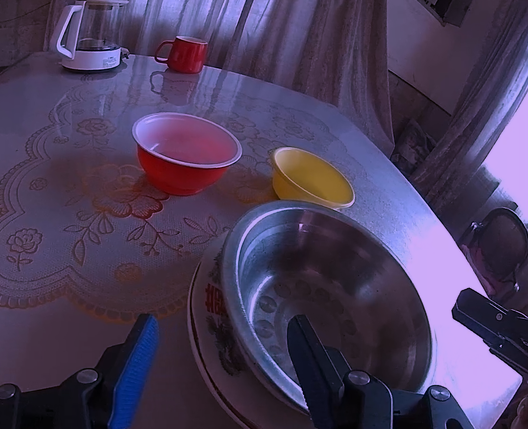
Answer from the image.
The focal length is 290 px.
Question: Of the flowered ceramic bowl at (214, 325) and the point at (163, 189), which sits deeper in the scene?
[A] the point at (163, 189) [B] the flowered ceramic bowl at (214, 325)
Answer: [A] the point at (163, 189)

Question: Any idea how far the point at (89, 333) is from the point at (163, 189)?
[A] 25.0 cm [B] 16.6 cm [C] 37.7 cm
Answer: [B] 16.6 cm

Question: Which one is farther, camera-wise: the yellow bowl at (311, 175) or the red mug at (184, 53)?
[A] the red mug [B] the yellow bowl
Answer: [A] the red mug

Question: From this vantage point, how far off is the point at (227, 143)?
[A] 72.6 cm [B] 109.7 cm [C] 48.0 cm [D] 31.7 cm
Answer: [D] 31.7 cm

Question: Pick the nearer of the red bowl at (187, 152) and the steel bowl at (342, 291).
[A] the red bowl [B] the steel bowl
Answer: [B] the steel bowl

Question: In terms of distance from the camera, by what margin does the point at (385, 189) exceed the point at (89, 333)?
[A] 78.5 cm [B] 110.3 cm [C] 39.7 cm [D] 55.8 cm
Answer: [C] 39.7 cm

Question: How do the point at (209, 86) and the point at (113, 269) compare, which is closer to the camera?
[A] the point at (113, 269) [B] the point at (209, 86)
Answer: [A] the point at (113, 269)

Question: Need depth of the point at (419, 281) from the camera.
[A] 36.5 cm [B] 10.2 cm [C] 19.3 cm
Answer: [A] 36.5 cm

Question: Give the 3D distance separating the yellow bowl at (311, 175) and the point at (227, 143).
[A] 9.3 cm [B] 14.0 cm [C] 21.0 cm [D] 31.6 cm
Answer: [B] 14.0 cm

